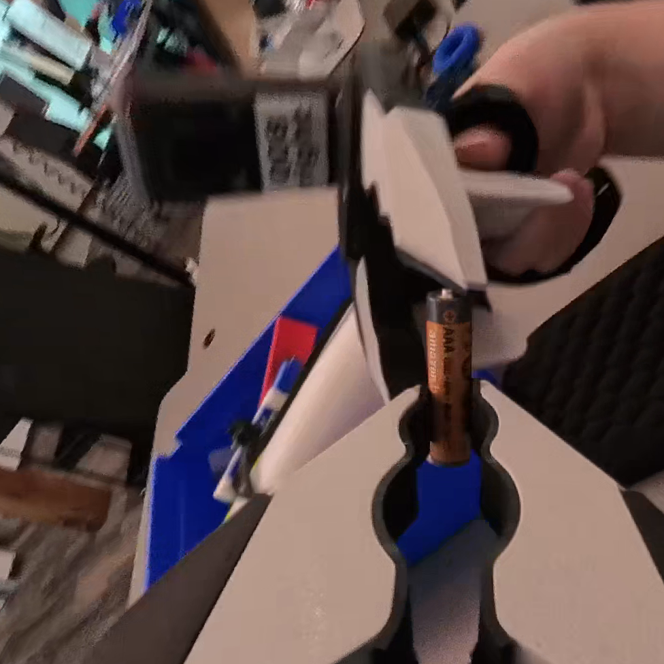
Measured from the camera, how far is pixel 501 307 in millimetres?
411

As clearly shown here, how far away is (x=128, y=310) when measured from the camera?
4.132 feet

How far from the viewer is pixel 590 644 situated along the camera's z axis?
5.7cm

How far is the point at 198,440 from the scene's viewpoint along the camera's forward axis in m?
0.52

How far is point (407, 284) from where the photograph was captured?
209 mm

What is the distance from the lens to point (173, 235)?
467.4cm

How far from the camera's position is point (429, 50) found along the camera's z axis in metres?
0.82

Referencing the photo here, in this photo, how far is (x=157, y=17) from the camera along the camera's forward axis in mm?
5361
